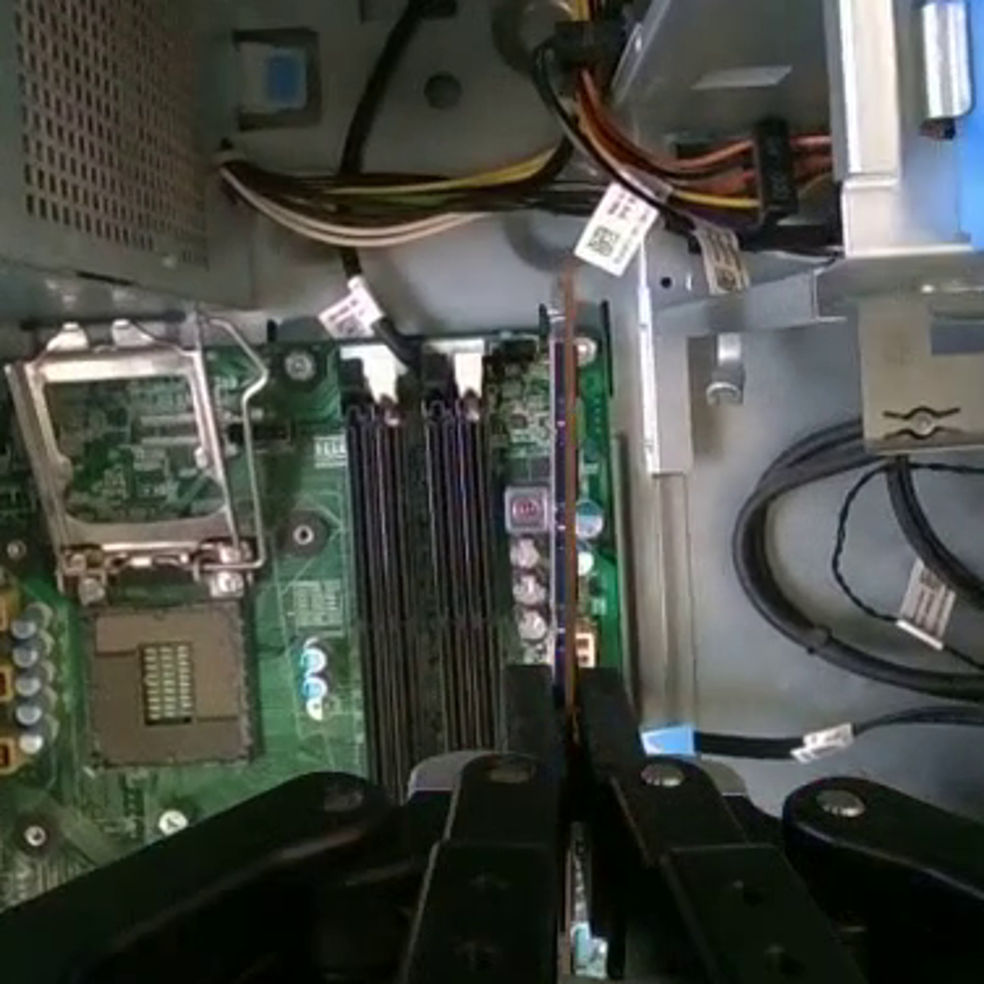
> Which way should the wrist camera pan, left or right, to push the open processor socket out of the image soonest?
Right
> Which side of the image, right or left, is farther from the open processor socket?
Right
